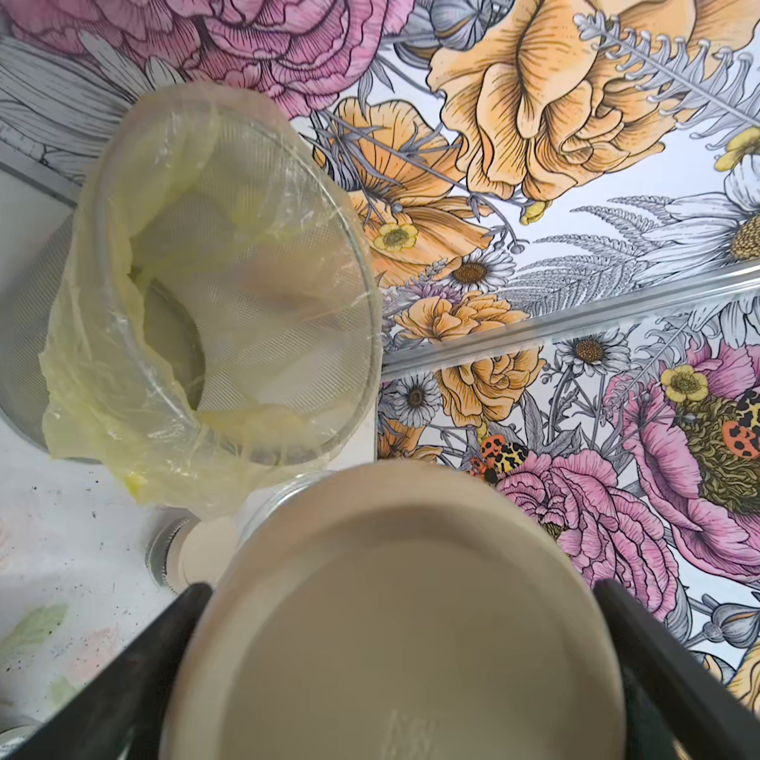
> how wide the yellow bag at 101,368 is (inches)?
10.3
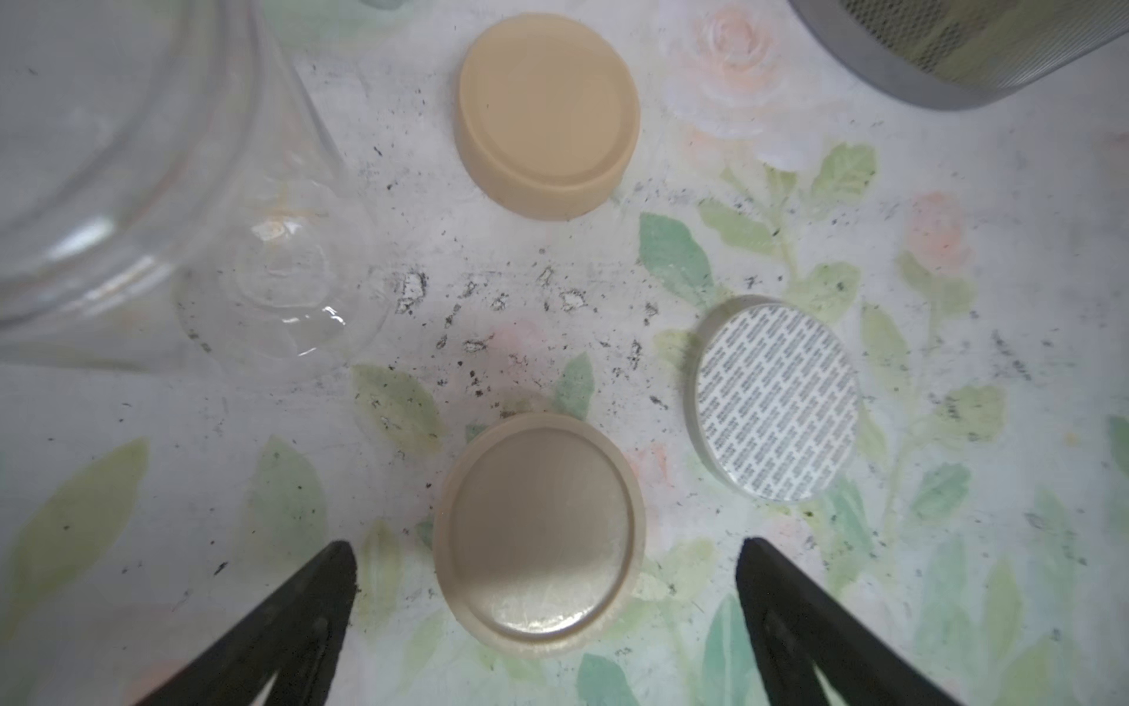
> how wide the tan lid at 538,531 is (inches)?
3.0
